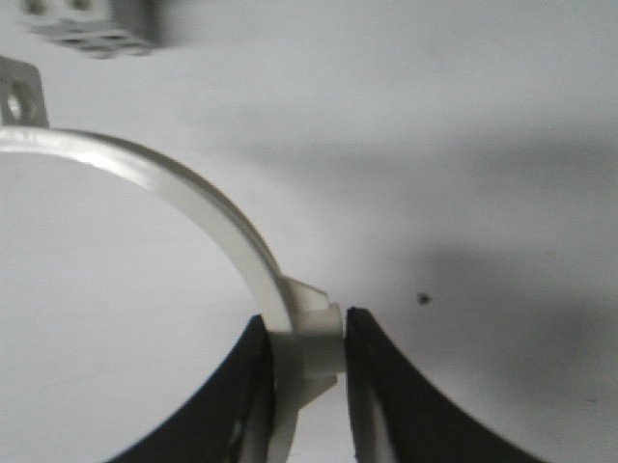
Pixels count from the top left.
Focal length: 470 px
1. What is the Euclidean distance between pixel (478,84) and pixel (491,394)?
[A] 0.211 m [B] 0.093 m [C] 0.140 m [D] 0.062 m
C
2. Range to pixel (295,149)?
[A] 1.485 m [B] 0.219 m [C] 0.785 m [D] 0.415 m
B
3. how far pixel (224,401) from pixel (395,447)
[A] 0.050 m [B] 0.028 m
B
4. Compute the norm of the vector from pixel (342,181) to pixel (21,392).
[A] 1.439 m [B] 0.729 m [C] 0.187 m [D] 0.369 m
C
5. Depth of pixel (224,401) from the viewer?
[A] 0.109 m [B] 0.038 m [C] 0.054 m [D] 0.077 m
D
